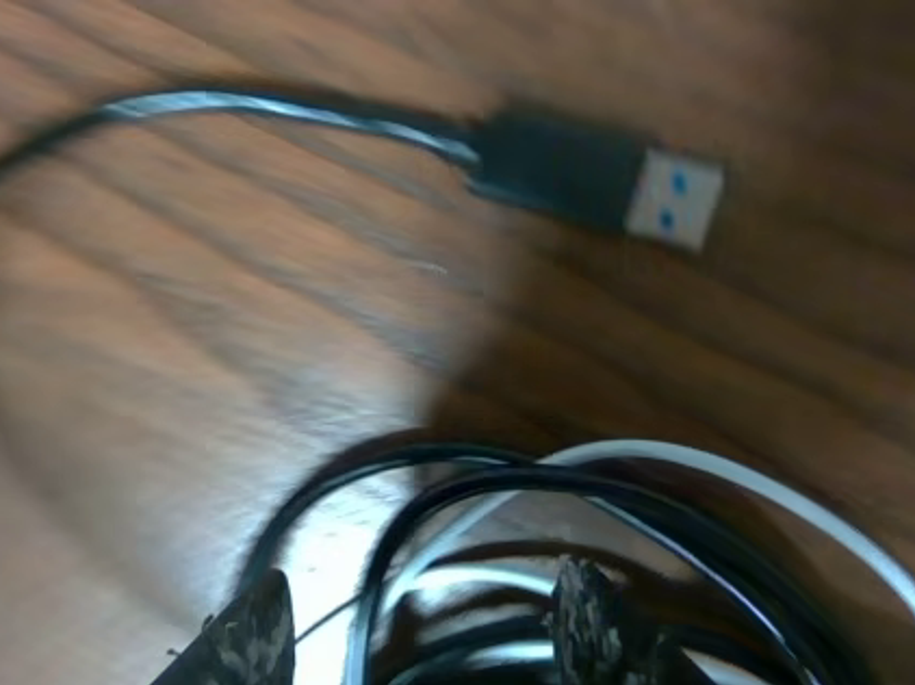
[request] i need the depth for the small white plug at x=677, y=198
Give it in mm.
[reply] 116 millimeters or so.
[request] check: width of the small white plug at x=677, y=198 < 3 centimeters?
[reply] yes
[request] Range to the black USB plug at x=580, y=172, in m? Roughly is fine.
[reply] The camera is 0.12 meters from the black USB plug at x=580, y=172.
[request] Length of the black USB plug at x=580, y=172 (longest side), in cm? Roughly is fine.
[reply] It comes to about 4 centimeters.
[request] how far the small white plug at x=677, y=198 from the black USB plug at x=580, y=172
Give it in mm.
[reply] I'd say 17 millimeters.
